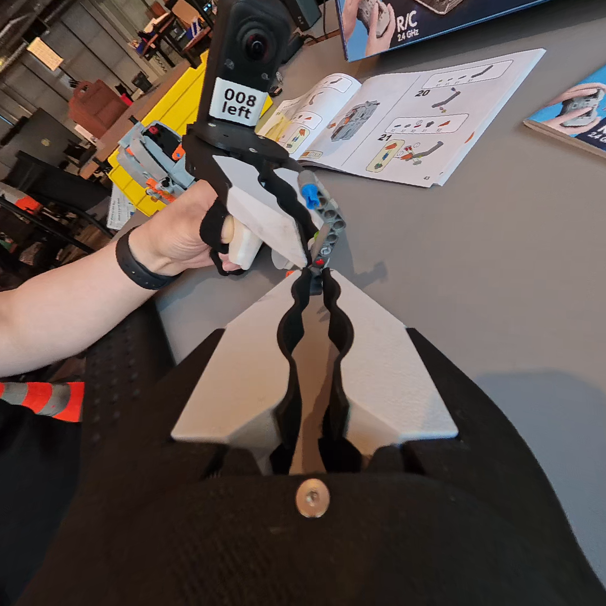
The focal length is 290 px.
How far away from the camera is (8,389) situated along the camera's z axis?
3.077 ft

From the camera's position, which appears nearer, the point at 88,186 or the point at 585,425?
the point at 585,425

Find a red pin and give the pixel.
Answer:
[319,262]

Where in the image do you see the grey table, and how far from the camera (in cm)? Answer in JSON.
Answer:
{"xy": [533, 287], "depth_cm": 12.5}

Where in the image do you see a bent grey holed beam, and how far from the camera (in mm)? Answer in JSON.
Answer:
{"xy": [328, 226], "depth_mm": 132}

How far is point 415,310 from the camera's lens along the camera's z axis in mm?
154

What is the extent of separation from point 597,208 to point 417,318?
93 millimetres

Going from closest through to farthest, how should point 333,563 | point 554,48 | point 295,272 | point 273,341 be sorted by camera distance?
point 333,563, point 273,341, point 295,272, point 554,48

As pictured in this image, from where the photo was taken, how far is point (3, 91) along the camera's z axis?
508.4 centimetres

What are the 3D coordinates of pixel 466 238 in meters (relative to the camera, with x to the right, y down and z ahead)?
(0.092, -0.036, 0.156)

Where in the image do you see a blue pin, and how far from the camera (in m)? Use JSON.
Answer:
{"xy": [309, 190], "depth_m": 0.116}

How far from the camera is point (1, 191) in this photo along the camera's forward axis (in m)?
5.22

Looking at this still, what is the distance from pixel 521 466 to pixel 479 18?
0.31 meters

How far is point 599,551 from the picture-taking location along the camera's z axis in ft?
0.27

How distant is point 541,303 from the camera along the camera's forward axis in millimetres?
120

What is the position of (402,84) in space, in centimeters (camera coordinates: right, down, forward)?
(9.6, -20.9, 26.6)

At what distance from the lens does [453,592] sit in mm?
40

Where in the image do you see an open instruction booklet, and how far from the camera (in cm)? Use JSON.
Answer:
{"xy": [421, 119], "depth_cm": 22.8}

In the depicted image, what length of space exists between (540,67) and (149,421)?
0.29m

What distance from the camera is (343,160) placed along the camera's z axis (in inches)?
10.20

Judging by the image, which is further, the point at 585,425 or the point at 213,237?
the point at 213,237

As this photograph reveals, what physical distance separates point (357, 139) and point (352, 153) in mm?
17
